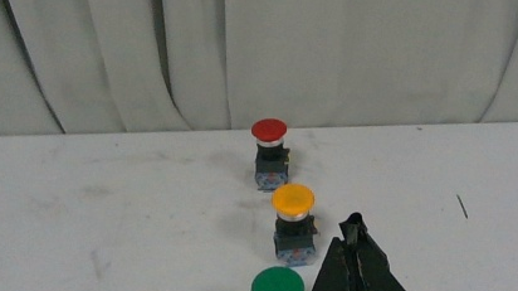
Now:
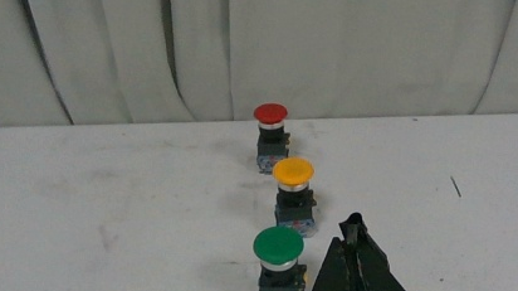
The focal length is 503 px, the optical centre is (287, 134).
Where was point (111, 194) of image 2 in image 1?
[103, 214]
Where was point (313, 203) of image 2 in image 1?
[314, 231]
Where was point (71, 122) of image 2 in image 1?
[62, 132]
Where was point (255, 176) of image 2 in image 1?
[254, 194]
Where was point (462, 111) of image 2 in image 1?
[468, 119]
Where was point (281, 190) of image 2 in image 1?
[280, 219]
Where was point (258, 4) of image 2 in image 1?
[255, 12]
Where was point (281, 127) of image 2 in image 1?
[279, 144]
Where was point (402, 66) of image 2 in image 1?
[407, 74]
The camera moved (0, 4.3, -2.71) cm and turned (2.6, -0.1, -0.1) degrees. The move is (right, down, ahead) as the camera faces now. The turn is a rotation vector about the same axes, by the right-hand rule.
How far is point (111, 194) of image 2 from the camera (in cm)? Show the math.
Same point in image 1: (103, 214)
Lens distortion: small
Without the rotation = (103, 214) rotated by (-2.6, 0.1, 0.1) degrees = (102, 237)
Shift in y = 237 - 194 = 43 px
Pixels from centre = 237 - 134 = 103 px
Depth = (focal length · move down - pixels from centre · move ahead) / shift = (503 · 4.3 - 103 · (-2.71)) / 43 = (2162.9 - (-279.13)) / 43 = 2442.03 / 43 = 56.8 cm
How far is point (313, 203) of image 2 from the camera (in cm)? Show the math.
Same point in image 1: (314, 231)
Lens distortion: small
Without the rotation = (314, 231) rotated by (-2.6, 0.1, 0.1) degrees = (315, 255)
Shift in y = 255 - 203 = 52 px
Pixels from centre = 255 - 134 = 121 px
Depth = (focal length · move down - pixels from centre · move ahead) / shift = (503 · 4.3 - 121 · (-2.71)) / 52 = (2162.9 - (-327.91)) / 52 = 2490.81 / 52 = 47.9 cm
